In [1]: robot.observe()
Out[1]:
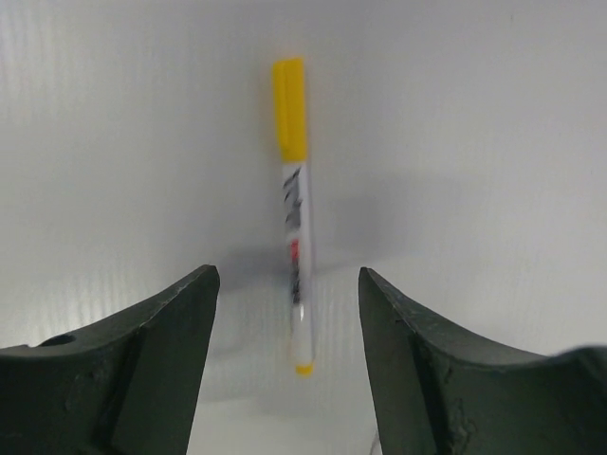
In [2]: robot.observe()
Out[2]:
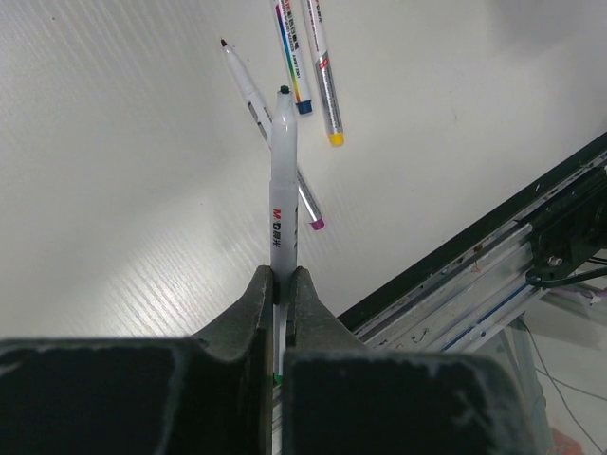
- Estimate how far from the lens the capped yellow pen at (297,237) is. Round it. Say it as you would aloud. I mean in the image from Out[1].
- Sixteen centimetres.
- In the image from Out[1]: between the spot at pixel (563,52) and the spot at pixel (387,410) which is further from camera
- The spot at pixel (563,52).
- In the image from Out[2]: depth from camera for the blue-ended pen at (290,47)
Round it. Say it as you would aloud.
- Twenty-two centimetres.
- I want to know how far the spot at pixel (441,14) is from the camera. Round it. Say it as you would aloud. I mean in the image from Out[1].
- Sixteen centimetres.
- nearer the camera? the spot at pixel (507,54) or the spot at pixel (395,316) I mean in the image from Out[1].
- The spot at pixel (395,316).
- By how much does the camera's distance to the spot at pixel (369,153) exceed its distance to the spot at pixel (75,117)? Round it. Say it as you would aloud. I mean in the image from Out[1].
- Three centimetres.
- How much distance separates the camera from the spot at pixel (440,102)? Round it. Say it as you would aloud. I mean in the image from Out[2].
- Twenty-eight centimetres.
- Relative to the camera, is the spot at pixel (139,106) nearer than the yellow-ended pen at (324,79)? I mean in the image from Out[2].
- Yes.
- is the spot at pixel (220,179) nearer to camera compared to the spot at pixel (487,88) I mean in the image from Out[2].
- Yes.
